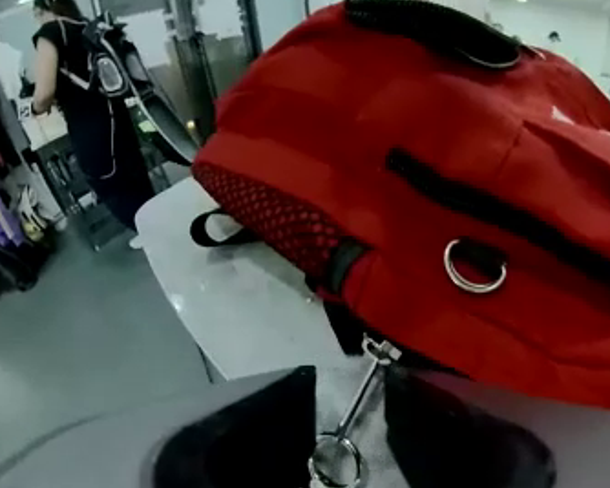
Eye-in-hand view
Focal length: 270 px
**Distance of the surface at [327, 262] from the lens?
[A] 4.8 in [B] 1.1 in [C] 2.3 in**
A

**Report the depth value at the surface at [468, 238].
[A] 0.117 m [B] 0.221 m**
A

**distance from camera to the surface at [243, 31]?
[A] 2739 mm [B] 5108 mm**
A

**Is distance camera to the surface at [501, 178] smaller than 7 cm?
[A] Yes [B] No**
B

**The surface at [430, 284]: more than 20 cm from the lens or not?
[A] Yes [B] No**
B

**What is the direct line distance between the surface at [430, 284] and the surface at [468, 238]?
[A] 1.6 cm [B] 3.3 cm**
B

